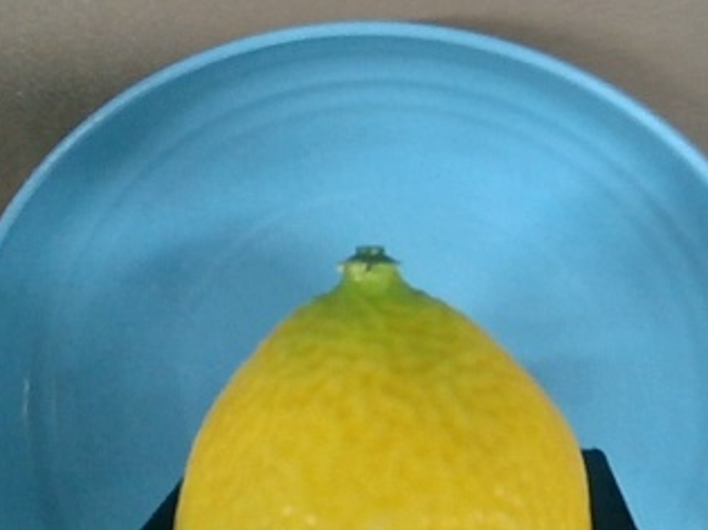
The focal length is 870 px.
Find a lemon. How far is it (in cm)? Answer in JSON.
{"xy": [380, 522], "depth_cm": 9.9}
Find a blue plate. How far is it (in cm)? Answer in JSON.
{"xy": [531, 196], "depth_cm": 19.3}
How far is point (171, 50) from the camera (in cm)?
20.2
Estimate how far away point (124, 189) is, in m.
0.189
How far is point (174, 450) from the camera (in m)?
0.208
